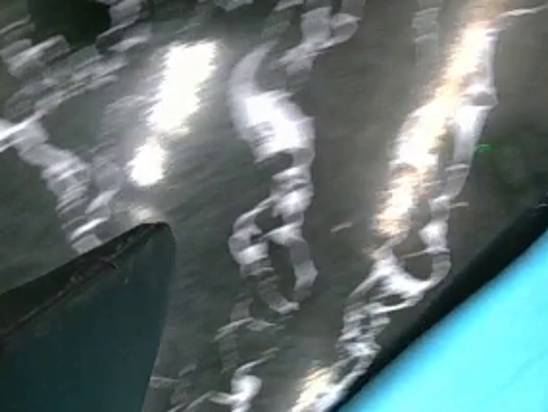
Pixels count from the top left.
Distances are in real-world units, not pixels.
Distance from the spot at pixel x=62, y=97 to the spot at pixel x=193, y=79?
3.2 centimetres
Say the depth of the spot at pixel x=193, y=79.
20.1 centimetres
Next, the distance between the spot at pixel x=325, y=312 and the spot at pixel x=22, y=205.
10.1 centimetres
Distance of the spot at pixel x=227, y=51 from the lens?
19.9 centimetres
